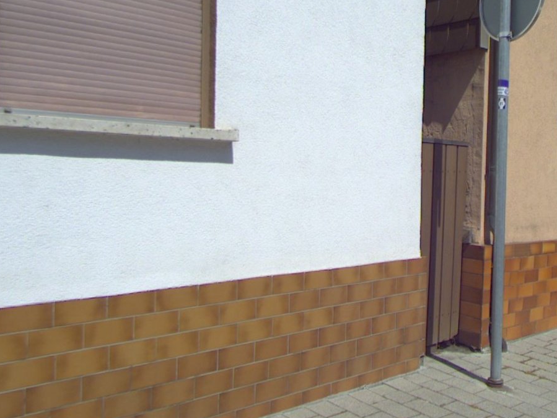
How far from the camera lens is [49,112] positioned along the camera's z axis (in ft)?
10.9

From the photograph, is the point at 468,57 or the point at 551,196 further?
the point at 551,196

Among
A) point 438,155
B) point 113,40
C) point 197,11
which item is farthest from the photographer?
point 438,155

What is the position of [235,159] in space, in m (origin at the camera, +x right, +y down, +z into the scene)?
(-0.24, -0.27, 3.58)

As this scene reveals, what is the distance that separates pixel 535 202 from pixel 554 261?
603 millimetres

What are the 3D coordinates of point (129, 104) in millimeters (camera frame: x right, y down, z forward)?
(-752, -519, 3291)

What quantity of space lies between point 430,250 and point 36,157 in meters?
3.09

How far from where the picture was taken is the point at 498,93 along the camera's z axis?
499 cm

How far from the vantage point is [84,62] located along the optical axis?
313cm

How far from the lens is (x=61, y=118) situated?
3416 millimetres

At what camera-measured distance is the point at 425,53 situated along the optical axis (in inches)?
219

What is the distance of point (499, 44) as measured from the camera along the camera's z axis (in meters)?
4.96

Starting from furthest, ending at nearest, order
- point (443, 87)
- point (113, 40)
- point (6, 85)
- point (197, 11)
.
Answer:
point (443, 87) → point (197, 11) → point (113, 40) → point (6, 85)

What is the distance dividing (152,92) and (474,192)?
9.92 feet

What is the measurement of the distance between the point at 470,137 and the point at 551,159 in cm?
110

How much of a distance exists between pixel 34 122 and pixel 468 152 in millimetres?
3518

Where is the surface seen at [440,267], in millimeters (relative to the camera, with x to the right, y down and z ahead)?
(1347, 469, 5001)

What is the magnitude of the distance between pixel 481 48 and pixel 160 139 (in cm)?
307

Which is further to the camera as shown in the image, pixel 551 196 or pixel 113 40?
pixel 551 196

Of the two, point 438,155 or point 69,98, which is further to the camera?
point 438,155

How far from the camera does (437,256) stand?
493 cm

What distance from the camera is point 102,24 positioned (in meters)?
3.17

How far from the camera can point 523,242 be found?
5.33 meters
